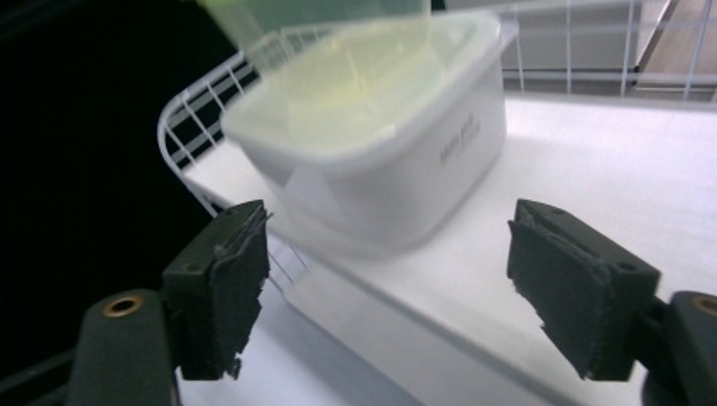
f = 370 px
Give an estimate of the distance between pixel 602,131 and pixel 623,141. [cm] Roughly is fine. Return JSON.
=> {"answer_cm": 1}
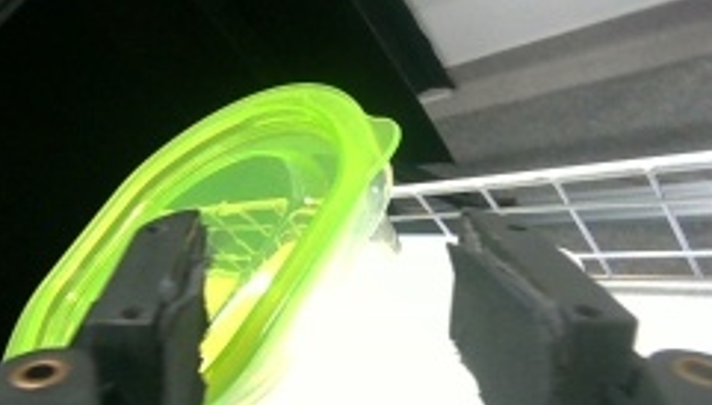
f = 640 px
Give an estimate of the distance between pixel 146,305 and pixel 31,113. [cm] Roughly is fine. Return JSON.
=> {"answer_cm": 114}
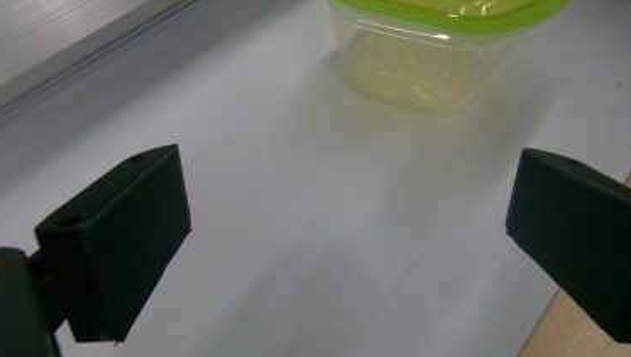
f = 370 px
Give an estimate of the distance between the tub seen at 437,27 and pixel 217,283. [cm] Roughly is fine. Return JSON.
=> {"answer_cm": 12}
